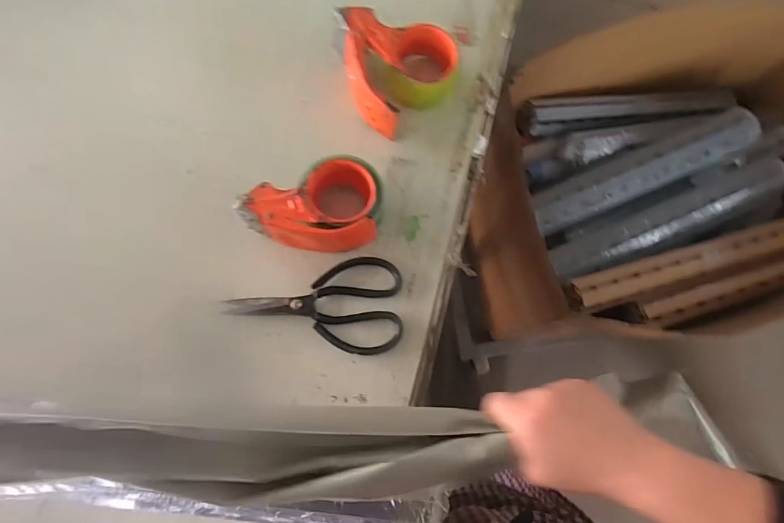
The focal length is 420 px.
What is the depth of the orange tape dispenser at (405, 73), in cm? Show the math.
Endpoints: (373, 10), (373, 130)
Real size ≈ 15.2 cm
Size in the image = 130 − 10 = 120 px
Distance from the camera = focal length × real size / size in the image = 420 × 15.2 / 120 = 53.2 cm
